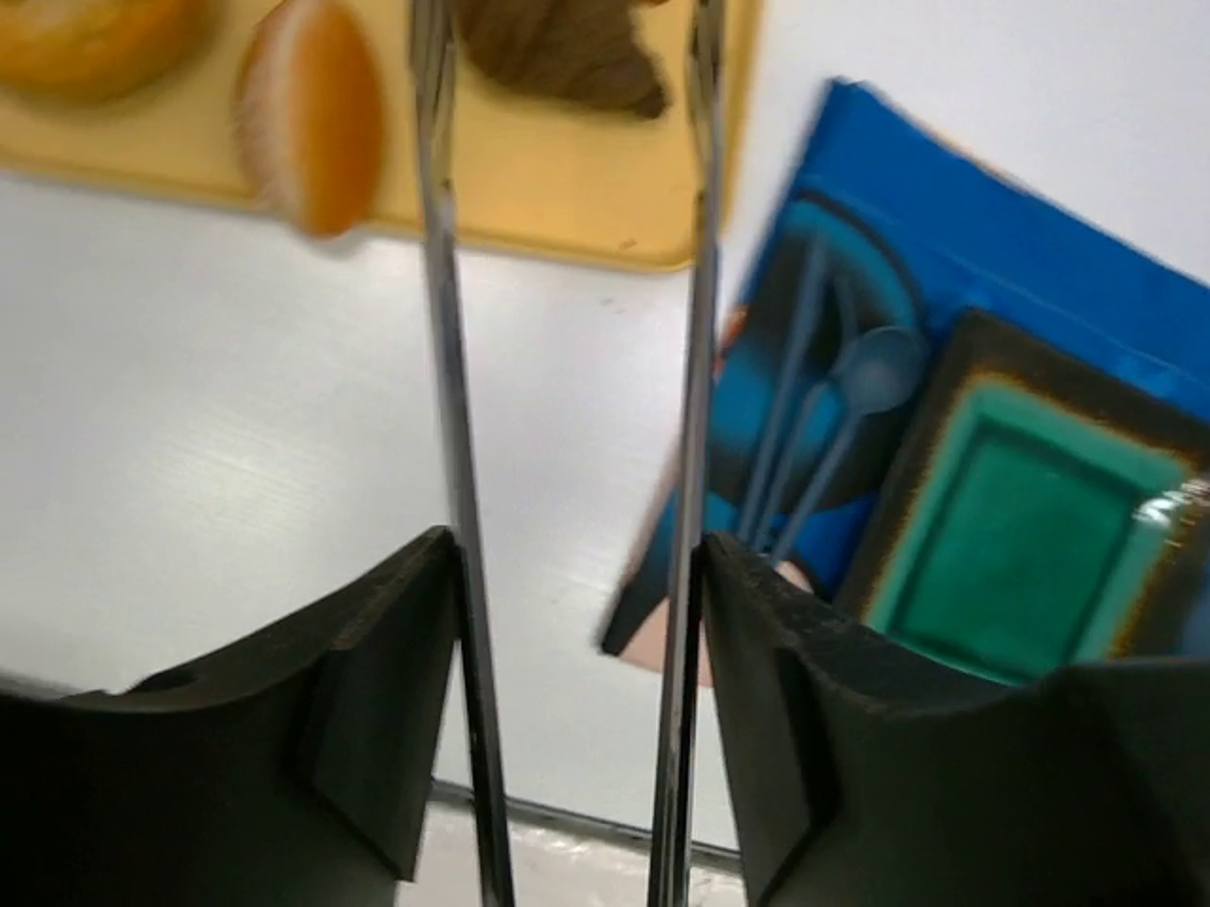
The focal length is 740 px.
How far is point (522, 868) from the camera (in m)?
0.368
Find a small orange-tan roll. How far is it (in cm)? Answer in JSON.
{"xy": [309, 93], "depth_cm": 25.4}
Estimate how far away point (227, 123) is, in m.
0.284
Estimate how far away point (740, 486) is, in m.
0.353
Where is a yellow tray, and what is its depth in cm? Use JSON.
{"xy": [556, 180], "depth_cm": 31.4}
